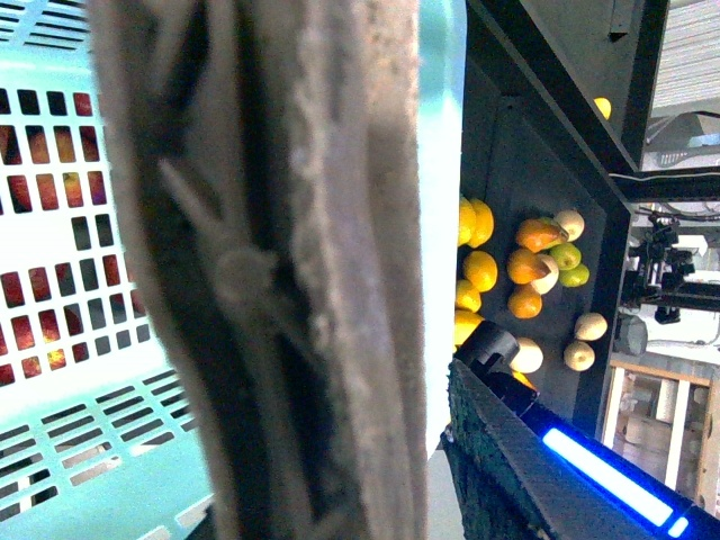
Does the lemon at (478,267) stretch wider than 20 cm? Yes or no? no
